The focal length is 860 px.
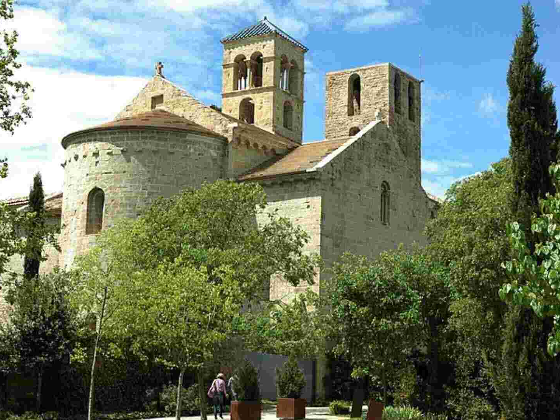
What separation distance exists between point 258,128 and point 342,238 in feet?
23.9

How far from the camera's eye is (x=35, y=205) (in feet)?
109

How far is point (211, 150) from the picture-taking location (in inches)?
1410

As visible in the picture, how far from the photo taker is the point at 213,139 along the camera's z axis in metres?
35.9

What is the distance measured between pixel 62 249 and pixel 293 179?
10.5 meters

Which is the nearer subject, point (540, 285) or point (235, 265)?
point (540, 285)

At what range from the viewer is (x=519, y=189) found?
65.1 feet

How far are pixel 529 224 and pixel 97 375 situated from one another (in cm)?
1564

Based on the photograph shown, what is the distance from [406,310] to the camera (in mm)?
26323

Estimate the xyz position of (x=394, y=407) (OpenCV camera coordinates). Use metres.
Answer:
(3.46, 5.94, 26.01)

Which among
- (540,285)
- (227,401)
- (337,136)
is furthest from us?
(337,136)

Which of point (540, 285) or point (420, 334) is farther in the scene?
point (420, 334)

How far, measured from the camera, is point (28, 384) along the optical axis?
90.6 feet

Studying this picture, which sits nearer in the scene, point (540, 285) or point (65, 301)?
point (540, 285)

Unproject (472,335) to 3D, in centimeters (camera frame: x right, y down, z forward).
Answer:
(558, 363, 2511)

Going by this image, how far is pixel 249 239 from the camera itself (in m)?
28.2

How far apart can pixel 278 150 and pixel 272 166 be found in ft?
8.24

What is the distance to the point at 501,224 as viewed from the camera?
976 inches

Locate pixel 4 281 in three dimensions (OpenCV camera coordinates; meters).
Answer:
(-5.91, 1.54, 18.15)

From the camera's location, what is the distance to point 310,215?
33.2 meters

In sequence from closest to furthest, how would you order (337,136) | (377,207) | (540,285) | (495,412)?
(540,285), (495,412), (377,207), (337,136)

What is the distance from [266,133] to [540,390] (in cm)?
2177

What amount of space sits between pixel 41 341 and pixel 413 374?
1202 centimetres
